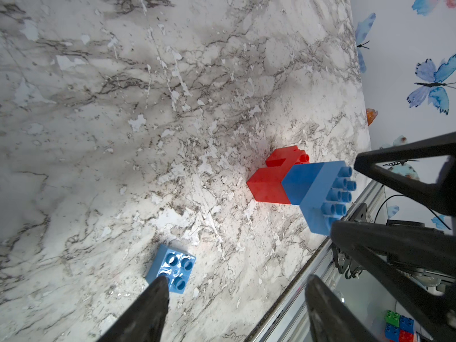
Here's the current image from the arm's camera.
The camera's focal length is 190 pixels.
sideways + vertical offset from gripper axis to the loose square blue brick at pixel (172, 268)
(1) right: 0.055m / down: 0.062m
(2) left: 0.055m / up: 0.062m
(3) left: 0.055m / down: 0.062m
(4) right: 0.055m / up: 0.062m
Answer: 3
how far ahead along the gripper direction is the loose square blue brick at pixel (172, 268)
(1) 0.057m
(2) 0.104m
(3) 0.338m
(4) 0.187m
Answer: 1
